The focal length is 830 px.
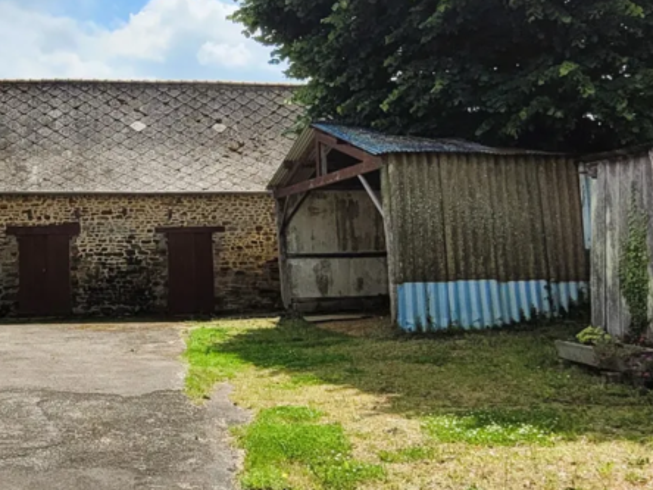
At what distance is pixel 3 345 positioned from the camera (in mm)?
11877

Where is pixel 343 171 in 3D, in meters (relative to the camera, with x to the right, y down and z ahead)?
(0.19, -1.14, 13.10)

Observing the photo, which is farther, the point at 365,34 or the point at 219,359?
the point at 365,34

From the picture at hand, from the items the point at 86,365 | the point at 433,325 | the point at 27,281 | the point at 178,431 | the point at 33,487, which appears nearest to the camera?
the point at 33,487

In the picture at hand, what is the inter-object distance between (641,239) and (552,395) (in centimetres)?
289

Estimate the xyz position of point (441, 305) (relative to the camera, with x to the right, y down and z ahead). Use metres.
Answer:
(1.49, 0.82, 12.36)

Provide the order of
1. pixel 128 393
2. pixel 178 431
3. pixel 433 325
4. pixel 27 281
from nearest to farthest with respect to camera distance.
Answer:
1. pixel 178 431
2. pixel 128 393
3. pixel 433 325
4. pixel 27 281

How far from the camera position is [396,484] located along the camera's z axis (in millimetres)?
5199

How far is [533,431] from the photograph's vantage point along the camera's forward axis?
6.52 metres

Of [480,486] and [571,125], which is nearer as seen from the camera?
[480,486]

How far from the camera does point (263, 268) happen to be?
62.6 ft

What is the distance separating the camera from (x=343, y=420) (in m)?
7.02

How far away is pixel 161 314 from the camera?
714 inches

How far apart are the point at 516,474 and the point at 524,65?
8.96m

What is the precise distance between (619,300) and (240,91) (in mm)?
14165

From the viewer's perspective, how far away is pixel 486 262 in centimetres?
1249

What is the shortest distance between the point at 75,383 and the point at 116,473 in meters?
3.53

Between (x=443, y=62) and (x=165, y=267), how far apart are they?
7.98 meters

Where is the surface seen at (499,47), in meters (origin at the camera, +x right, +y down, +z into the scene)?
(2.47, -2.99, 13.25)

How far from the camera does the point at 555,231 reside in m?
12.8

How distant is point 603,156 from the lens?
10649 mm

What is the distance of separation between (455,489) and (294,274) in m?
11.6

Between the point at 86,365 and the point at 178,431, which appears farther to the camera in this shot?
the point at 86,365
